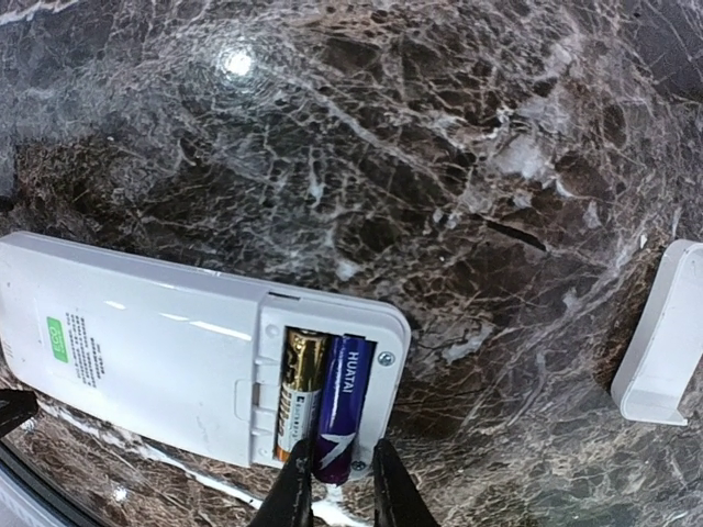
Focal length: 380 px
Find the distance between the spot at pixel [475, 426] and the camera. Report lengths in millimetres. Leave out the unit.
101
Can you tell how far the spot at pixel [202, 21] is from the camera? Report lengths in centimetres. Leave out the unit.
8.1
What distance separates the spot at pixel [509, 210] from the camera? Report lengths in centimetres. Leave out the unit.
8.4
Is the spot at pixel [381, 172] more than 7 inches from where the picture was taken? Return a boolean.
False
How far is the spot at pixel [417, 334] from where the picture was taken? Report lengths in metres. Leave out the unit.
0.095
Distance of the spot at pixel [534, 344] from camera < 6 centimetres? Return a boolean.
False
